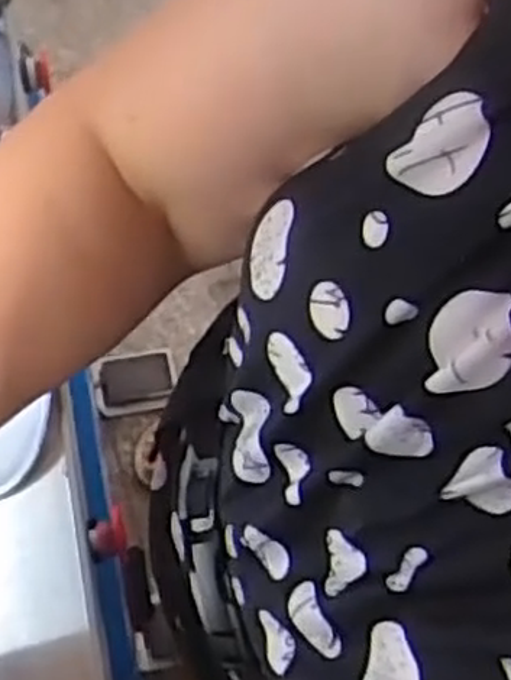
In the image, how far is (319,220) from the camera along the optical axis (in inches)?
11.82

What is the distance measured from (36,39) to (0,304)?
1575 millimetres

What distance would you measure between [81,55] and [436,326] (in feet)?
5.417

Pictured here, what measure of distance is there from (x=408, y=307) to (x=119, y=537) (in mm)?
442

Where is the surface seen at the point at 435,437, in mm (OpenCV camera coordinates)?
(49, 26, 283)

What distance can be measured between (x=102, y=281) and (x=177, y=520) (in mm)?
146

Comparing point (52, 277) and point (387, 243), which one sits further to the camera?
point (52, 277)

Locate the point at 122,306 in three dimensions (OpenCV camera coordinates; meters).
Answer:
(-0.053, -0.013, 0.387)

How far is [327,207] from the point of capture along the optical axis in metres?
0.298

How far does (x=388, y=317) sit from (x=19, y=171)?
165 millimetres

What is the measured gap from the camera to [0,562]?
863mm

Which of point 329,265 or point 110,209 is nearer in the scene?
point 329,265

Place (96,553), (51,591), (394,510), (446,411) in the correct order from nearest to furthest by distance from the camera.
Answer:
1. (446,411)
2. (394,510)
3. (96,553)
4. (51,591)

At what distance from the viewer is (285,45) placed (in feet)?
1.040

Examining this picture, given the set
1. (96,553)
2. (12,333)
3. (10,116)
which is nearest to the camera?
(12,333)

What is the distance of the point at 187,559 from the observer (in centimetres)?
46.6

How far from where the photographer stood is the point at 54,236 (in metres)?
0.364

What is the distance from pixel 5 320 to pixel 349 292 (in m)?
0.140

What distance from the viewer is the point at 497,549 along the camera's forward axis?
27.4 centimetres

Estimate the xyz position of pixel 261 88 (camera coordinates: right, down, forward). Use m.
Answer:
(0.002, -0.085, 0.329)

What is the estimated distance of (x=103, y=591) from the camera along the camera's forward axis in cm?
66.2

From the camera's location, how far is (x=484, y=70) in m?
0.251

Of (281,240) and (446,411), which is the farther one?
(281,240)
